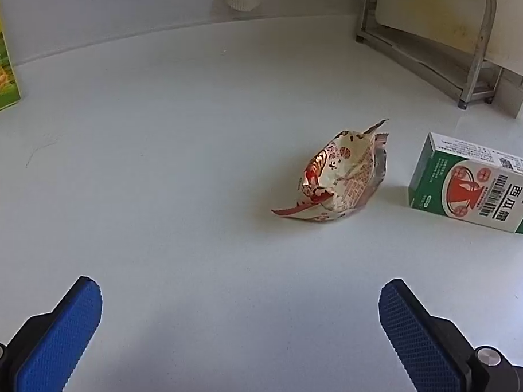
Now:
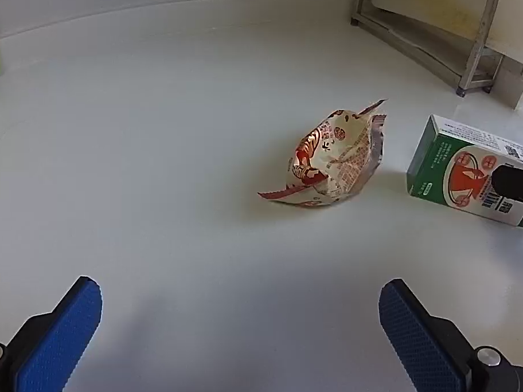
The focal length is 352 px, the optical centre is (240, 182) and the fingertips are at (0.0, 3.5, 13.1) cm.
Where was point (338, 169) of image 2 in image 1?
[344, 186]
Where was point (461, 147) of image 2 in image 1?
[457, 162]
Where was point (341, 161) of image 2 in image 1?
[347, 179]
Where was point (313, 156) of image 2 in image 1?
[321, 175]
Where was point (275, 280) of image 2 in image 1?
[286, 288]
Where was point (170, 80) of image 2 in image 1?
[185, 104]
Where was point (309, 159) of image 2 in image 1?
[317, 178]
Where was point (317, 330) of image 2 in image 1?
[325, 333]
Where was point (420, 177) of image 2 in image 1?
[420, 191]
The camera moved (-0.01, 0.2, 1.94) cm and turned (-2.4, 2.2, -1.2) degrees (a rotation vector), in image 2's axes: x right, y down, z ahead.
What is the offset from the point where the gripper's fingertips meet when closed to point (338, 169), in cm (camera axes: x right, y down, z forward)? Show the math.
Same point in image 1: (344, 186)
Lens distortion: small
Without the rotation = (344, 186) rotated by (2.4, -2.2, 1.2) degrees = (330, 173)
Parallax in x = 330 − 338 = -8 px, too small to triangulate
Depth ≈ 22.1 cm
Right of the camera ≈ 6.3 cm
Down from the camera ≈ -0.9 cm
From the fingertips = (right, down, depth) − fingertips = (6.3, -0.9, 22.1) − (0.0, 3.5, 13.1) = (6.3, -4.4, 9.0) cm
Between the fingers? no
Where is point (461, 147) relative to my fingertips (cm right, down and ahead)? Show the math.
Same point in image 1: (457, 162)
Lens distortion: large, but it has little effect on this depth
Without the rotation = (457, 162) rotated by (2.4, -2.2, 1.2) degrees = (440, 152)
Parallax in x = 440 − 461 = -21 px
Pixels from centre = 440 − 240 = 200 px
Depth = (focal length × move right − pixels from centre × move ahead) ÷ parallax = (352 × (-0.01) − 200 × 1.94) ÷ (-21) = (-3.52 − 388) ÷ (-21) = -391.52 ÷ (-21) = 18.6 cm
Right of the camera ≈ 13.6 cm
Down from the camera ≈ -2.2 cm
From the fingertips = (right, down, depth) − fingertips = (13.6, -2.2, 18.6) − (0.0, 3.5, 13.1) = (13.6, -5.7, 5.5) cm
Between the fingers? no
